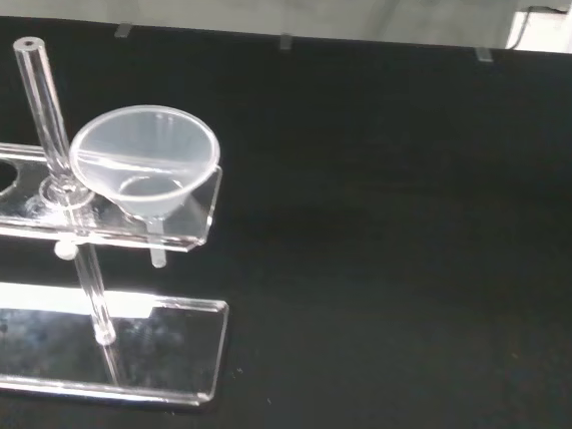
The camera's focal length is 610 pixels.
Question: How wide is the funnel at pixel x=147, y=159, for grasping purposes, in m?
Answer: The physical width of the funnel at pixel x=147, y=159 comes out to 0.076 metres.

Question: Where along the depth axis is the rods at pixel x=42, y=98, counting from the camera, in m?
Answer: The camera sees the rods at pixel x=42, y=98 at a depth of 0.371 metres.

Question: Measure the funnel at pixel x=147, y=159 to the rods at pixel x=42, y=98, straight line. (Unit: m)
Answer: The vector from the funnel at pixel x=147, y=159 to the rods at pixel x=42, y=98 has a length of 0.076 metres.

